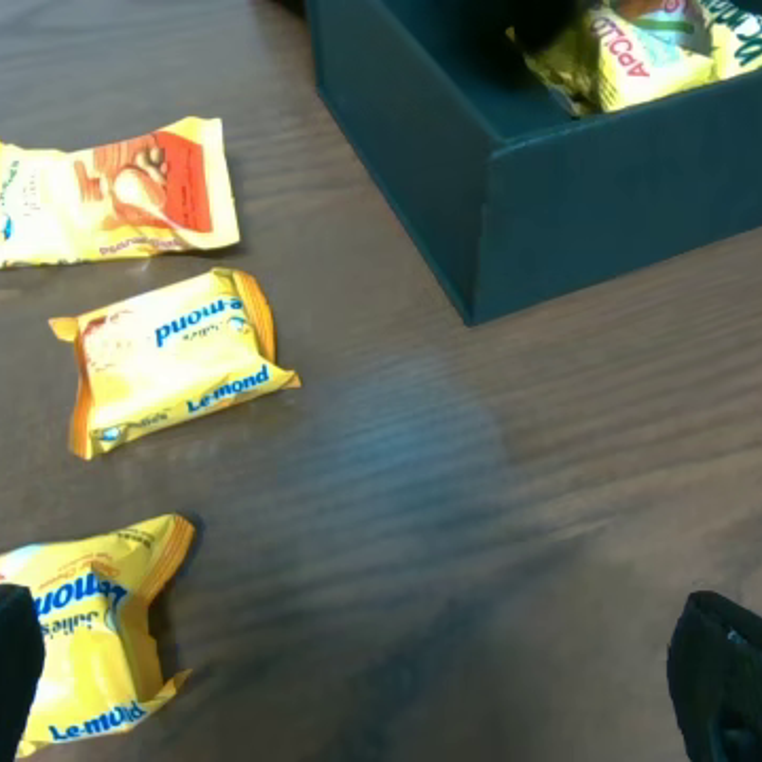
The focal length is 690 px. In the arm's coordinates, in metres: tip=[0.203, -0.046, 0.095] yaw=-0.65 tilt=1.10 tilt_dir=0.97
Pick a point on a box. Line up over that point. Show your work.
Box: pixel (545, 202)
Spot straight below the gripper: (376, 754)
Error right in the picture: about 0.059 m
Error up in the picture: about 0.149 m
Picture right, in the arm's axes = (cos(yaw), sin(yaw)) = (cos(-0.65), sin(-0.65)) = (0.796, -0.605)
Picture up, in the arm's axes = (-sin(yaw), cos(yaw)) = (0.605, 0.796)
Move = error right * picture right + error up * picture up = 0.059 * (0.796, -0.605) + 0.149 * (0.605, 0.796) = (0.137, 0.083) m
Target = tip + move = (0.203, -0.046) + (0.137, 0.083) = (0.340, 0.037) m
Distance to move = sqrt(0.137^2 + 0.083^2) = 0.160 m
Lined up before the move (within 0.02 m)? 0.160 >= 0.02, so no
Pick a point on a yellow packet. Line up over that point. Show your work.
Yellow packet: pixel (172, 348)
Spot straight below the gripper: (376, 754)
Error right in the picture: about -0.068 m
Error up in the picture: about 0.122 m
Picture right, in the arm's axes = (cos(yaw), sin(yaw)) = (cos(-0.65), sin(-0.65)) = (0.796, -0.605)
Picture up, in the arm's axes = (-sin(yaw), cos(yaw)) = (0.605, 0.796)
Move = error right * picture right + error up * picture up = -0.068 * (0.796, -0.605) + 0.122 * (0.605, 0.796) = (0.020, 0.138) m
Target = tip + move = (0.203, -0.046) + (0.020, 0.138) = (0.223, 0.092) m
Distance to move = sqrt(0.020^2 + 0.138^2) = 0.139 m
Lined up before the move (within 0.02 m)? 0.139 >= 0.02, so no
